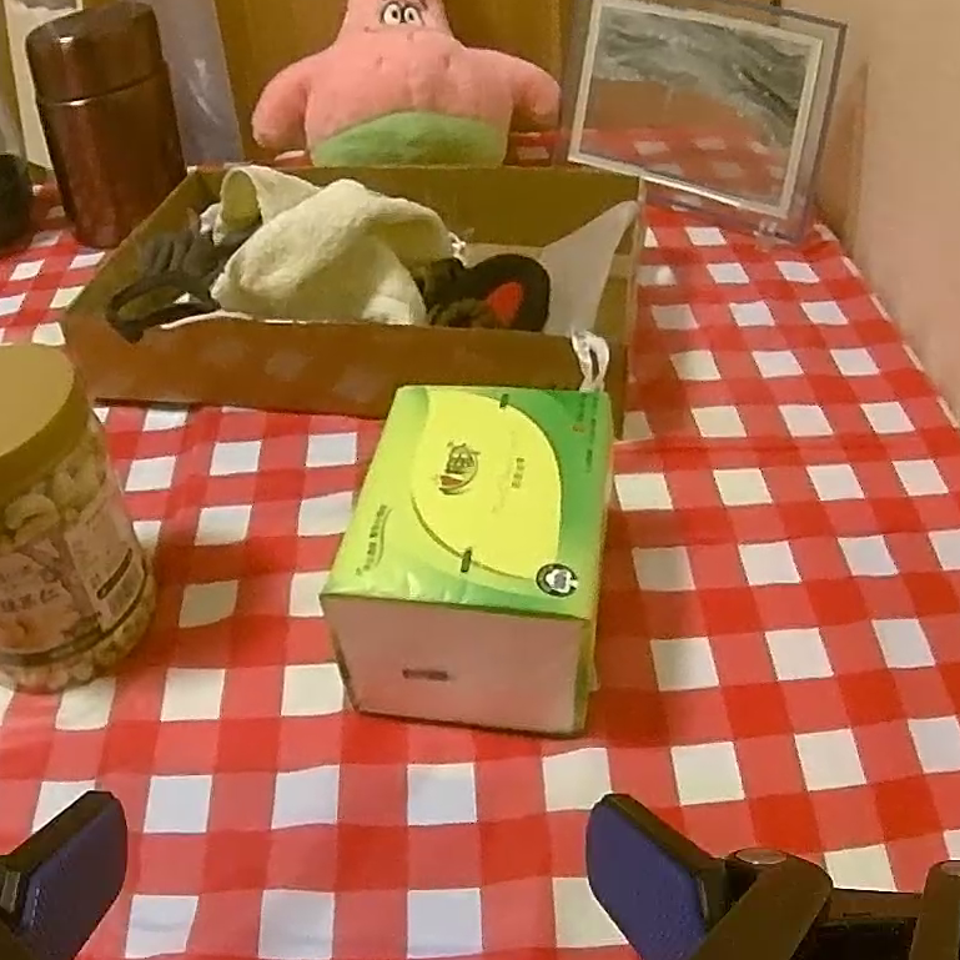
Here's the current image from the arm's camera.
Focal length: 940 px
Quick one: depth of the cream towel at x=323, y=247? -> 49.5 cm from the camera.
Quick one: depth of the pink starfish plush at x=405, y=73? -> 62.0 cm from the camera.
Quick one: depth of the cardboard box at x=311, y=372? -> 51.5 cm from the camera.
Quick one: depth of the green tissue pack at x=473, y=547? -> 33.6 cm from the camera.
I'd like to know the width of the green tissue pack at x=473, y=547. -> About 9.7 cm, judging by the image.
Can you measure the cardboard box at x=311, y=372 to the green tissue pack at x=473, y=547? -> roughly 21.9 cm
